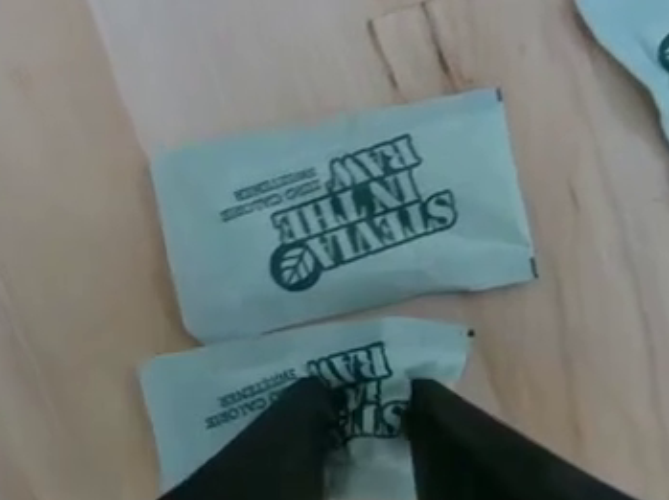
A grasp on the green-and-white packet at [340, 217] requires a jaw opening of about 2.9 centimetres.
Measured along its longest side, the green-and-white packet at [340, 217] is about 5.5 centimetres.
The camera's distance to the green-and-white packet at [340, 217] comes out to 9.5 centimetres.
